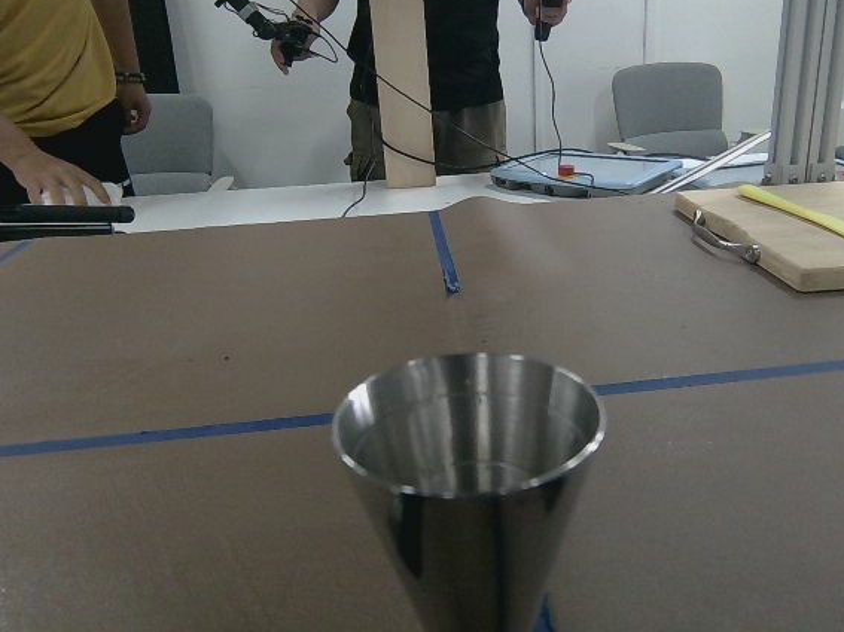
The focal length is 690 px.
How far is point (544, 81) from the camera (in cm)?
258.2
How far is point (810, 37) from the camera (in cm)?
68.3
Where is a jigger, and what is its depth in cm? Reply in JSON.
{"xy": [465, 449], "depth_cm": 14.7}
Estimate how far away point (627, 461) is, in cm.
30.2
